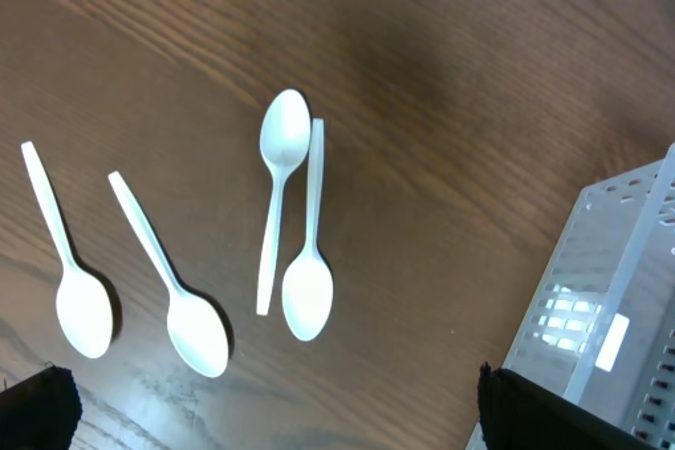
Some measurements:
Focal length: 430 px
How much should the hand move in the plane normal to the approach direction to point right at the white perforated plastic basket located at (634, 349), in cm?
Right 28.5 cm / down 15.4 cm.
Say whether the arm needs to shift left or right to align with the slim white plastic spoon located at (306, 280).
Right.
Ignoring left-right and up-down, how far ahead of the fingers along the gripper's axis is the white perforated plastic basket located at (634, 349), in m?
0.194 m.
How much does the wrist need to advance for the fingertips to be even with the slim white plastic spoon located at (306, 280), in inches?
7.9 in.
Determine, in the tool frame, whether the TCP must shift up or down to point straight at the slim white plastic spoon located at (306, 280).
Down.
